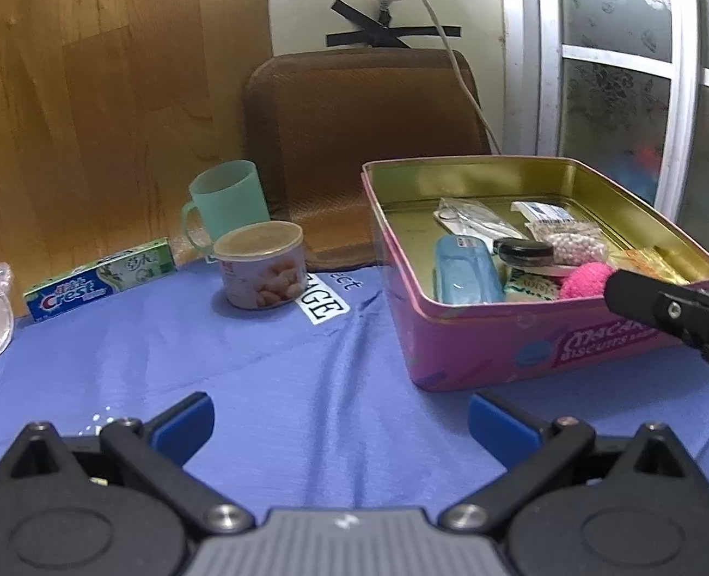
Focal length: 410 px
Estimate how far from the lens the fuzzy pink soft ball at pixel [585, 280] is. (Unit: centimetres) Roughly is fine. I'd say 27 cm.
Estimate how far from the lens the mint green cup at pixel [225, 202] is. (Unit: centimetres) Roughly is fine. I'd say 40 cm.
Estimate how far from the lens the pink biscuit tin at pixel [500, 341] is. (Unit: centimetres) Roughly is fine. I'd say 23 cm.
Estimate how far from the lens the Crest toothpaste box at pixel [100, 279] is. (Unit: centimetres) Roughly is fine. I'd say 39 cm.
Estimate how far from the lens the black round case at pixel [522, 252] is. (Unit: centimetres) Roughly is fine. I'd say 30 cm.
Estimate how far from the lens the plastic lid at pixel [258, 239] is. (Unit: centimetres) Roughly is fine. I'd say 36 cm.
